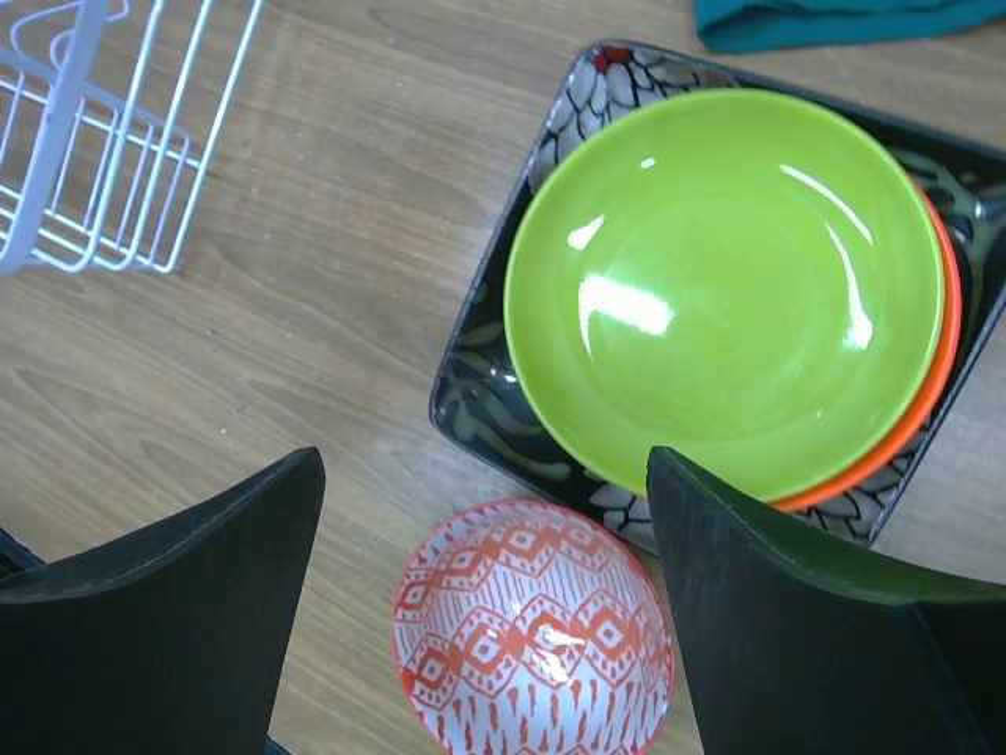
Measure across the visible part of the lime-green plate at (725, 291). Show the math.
True span ≈ 14.9 cm
Edges: (507, 280), (941, 306)
Span in the image = √((941 - 507)² + (306 - 280)²) = 435 px
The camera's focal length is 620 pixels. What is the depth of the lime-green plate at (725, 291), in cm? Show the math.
Distance from the camera = focal length · true span / span in the image = 620 · 14.9 / 435 = 21.2 cm
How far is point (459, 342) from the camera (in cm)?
28.6
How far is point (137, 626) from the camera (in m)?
0.076
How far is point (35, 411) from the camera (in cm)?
41.1
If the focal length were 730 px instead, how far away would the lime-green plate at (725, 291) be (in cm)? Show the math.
Distance from the camera = focal length · true span / span in the image = 730 · 14.9 / 435 = 25.0 cm
